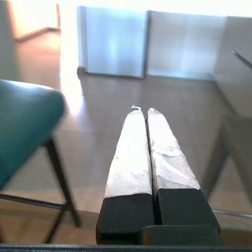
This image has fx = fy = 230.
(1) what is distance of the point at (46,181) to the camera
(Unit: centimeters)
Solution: about 111.4 centimeters
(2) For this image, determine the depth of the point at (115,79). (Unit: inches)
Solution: about 86.5 inches
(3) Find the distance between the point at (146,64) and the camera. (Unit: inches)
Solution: about 87.2 inches
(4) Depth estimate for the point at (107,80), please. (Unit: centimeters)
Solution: about 216.1 centimeters
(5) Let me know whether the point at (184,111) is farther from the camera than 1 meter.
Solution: yep
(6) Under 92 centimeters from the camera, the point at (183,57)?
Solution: nope
